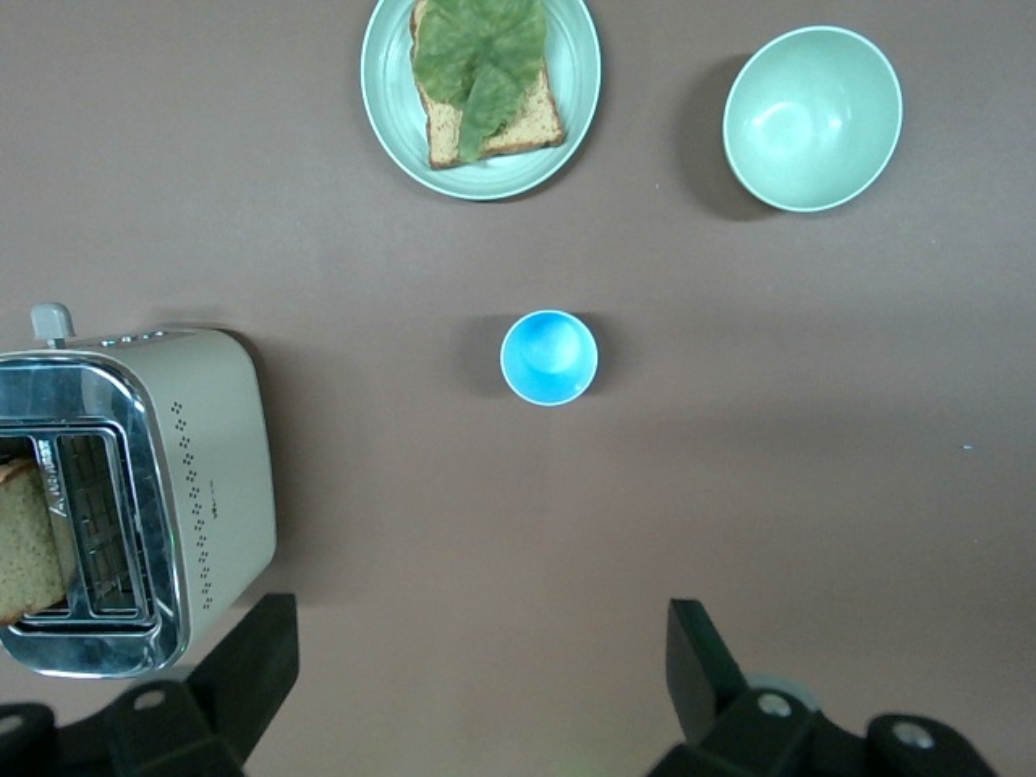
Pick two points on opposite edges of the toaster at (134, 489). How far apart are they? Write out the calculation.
Physical size ≈ 18.1 cm
Edge pixels: (44, 489), (272, 489)
Apparent size = 272 − 44 = 228 px
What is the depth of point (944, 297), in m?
0.554
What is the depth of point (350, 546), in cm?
63.4
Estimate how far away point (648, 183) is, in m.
0.549
